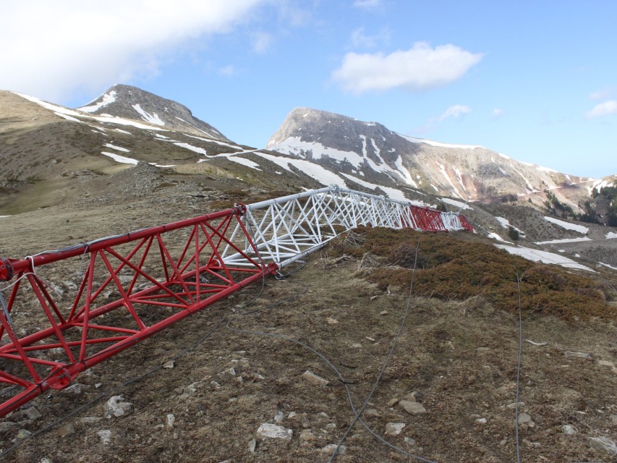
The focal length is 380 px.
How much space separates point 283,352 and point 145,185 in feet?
92.8

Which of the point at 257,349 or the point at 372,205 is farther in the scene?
the point at 372,205

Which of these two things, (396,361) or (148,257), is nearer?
(396,361)

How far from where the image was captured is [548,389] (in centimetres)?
558

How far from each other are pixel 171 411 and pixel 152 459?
0.84 metres

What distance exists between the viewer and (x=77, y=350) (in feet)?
23.8

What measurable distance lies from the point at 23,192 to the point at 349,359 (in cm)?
4223

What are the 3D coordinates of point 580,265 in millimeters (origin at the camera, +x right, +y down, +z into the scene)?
(14872, 1881, 20769)

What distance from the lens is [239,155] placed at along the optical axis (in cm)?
6697

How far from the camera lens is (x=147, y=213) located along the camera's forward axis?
21.7 meters

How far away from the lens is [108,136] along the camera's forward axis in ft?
231

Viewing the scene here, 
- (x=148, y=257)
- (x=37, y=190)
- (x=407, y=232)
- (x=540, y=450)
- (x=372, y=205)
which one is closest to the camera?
(x=540, y=450)

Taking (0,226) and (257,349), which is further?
(0,226)

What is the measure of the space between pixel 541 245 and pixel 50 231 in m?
62.1

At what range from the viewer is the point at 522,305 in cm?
874

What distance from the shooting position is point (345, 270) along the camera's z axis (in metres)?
12.0

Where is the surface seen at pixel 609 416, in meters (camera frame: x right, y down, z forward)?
(3.90, 2.40, 4.93)

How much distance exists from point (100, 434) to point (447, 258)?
11.4 meters

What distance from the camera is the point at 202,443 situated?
4511mm

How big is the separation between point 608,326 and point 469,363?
3692 millimetres

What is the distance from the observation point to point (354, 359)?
6636mm

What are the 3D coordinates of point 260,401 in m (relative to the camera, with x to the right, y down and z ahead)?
(-0.67, 2.39, 5.29)

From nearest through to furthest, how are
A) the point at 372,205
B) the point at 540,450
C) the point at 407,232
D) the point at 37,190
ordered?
the point at 540,450 → the point at 407,232 → the point at 372,205 → the point at 37,190
